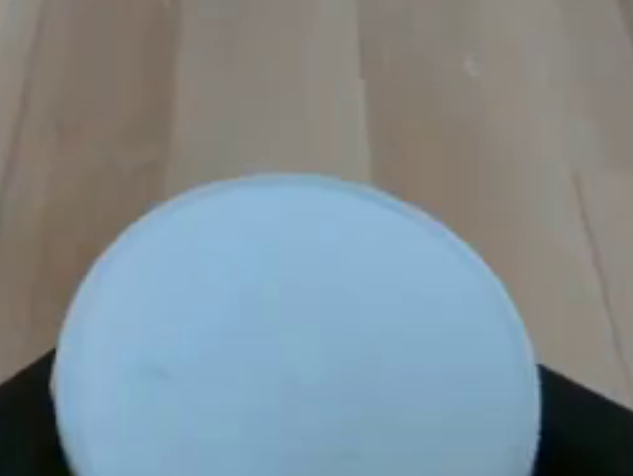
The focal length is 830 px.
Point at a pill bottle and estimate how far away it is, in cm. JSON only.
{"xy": [291, 398], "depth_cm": 7.4}
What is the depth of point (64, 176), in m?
0.178
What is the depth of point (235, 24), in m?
0.205
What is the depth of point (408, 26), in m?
0.205
